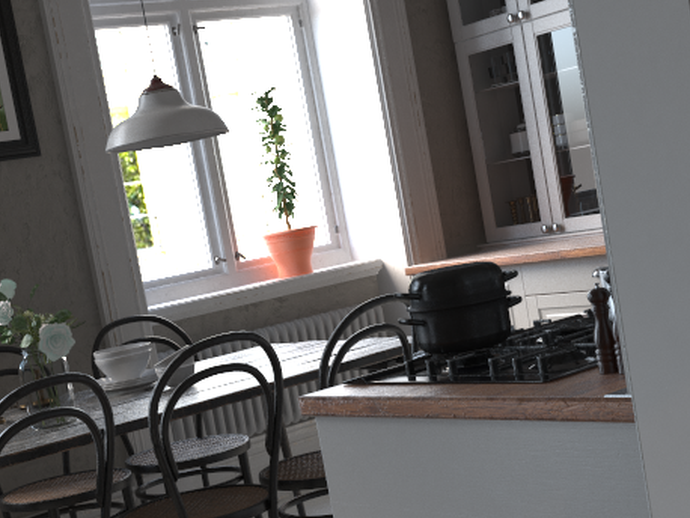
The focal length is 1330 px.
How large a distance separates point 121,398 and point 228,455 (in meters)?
0.57

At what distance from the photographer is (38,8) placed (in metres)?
4.83

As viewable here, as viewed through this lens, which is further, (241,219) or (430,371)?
(241,219)

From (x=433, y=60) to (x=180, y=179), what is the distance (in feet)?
13.6

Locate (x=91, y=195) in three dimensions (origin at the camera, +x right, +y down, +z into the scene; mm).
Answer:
(-931, -235, 4875)

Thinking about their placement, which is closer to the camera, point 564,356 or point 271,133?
point 564,356

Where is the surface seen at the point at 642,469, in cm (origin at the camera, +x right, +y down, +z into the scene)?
(41, 29, 184)

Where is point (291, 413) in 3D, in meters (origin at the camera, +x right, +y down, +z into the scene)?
(-0.22, 0.65, 5.55)

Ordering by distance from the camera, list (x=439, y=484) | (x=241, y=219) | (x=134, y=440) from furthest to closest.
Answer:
(x=241, y=219) → (x=134, y=440) → (x=439, y=484)

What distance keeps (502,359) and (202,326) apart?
3138 mm

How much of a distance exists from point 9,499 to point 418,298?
90.0 inches

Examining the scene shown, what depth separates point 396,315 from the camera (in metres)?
5.99

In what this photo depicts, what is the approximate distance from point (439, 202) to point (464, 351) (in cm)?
373

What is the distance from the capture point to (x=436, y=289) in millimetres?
2332

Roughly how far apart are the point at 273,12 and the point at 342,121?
1.86 feet

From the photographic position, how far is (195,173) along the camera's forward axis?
5.69 meters

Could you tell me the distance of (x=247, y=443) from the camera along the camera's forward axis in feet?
14.7

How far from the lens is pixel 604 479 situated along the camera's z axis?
1896 mm

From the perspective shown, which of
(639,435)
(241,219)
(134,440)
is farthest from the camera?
(241,219)

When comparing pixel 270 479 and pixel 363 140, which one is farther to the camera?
pixel 363 140

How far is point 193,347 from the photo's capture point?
10.7ft

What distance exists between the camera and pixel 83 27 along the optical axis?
4.91 m

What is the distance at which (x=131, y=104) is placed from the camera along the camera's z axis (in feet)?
31.7
